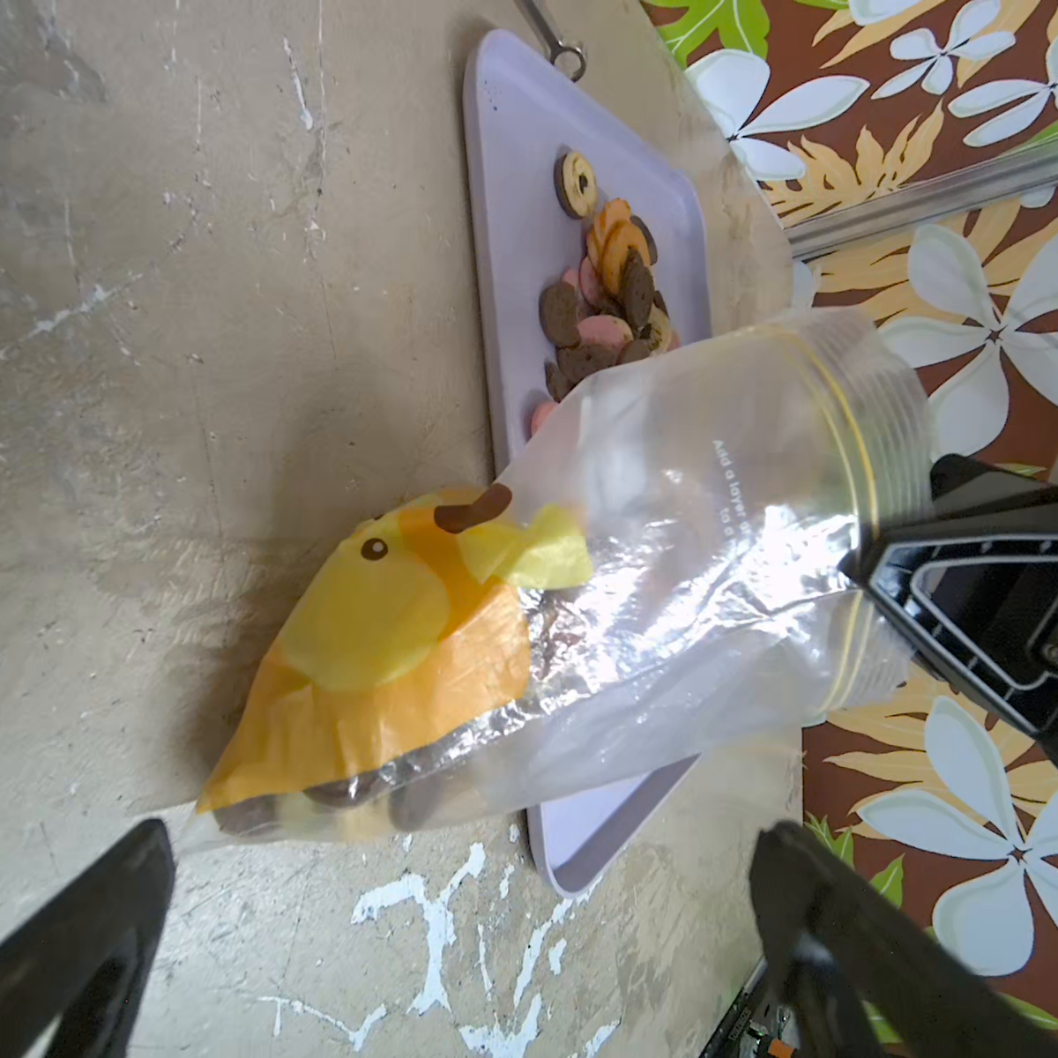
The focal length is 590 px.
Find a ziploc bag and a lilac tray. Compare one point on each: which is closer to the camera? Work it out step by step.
Ziploc bag: at (534, 637), depth ≈ 15.7 cm
Lilac tray: at (534, 119), depth ≈ 30.0 cm
Comparison: 15.7 < 30.0
Answer: ziploc bag
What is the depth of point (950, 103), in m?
0.55
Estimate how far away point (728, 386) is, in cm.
16.8
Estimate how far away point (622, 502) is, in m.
0.16
